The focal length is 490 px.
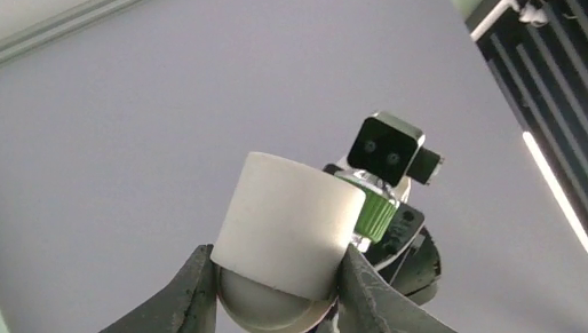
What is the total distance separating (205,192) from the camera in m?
0.864

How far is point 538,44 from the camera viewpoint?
240.8 centimetres

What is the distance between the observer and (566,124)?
2.490 m

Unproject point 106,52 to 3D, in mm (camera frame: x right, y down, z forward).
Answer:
(-340, -206, 903)

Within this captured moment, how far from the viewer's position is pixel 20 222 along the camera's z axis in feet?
2.745

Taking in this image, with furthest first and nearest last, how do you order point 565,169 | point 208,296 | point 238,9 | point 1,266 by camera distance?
1. point 565,169
2. point 238,9
3. point 1,266
4. point 208,296

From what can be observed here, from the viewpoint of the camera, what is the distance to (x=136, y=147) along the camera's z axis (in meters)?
0.873

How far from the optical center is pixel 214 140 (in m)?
0.883

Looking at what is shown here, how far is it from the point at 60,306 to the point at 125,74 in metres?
0.419

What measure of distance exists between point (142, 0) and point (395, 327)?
95.0 centimetres

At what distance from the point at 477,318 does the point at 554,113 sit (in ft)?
6.639

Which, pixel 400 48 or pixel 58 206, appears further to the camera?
pixel 400 48

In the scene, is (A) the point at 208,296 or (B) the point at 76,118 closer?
(A) the point at 208,296

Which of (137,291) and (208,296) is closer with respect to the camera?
(208,296)

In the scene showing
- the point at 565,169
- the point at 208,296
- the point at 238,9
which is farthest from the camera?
the point at 565,169

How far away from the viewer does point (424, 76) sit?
3.031ft

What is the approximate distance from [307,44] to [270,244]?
2.758ft

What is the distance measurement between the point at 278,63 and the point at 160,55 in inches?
8.45

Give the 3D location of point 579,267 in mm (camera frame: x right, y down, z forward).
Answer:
(509, 180, 864)

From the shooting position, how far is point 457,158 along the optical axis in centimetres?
89.6

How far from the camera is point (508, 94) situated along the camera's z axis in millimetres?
2828

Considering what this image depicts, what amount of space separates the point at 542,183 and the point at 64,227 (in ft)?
2.802

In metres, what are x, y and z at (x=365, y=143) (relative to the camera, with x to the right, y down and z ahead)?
(0.050, -0.015, 0.345)
